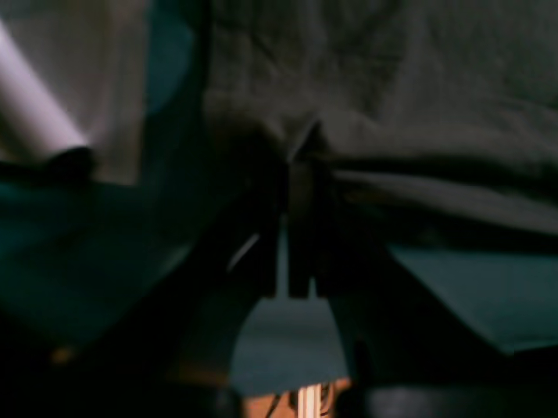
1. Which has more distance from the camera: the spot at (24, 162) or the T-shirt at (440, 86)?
the T-shirt at (440, 86)
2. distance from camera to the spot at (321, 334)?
15.2 cm
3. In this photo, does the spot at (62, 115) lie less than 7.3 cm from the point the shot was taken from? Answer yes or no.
no
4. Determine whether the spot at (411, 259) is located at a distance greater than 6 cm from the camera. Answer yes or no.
yes
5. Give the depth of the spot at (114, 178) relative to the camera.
13.8 cm
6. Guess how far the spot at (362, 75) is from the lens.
15.3 cm
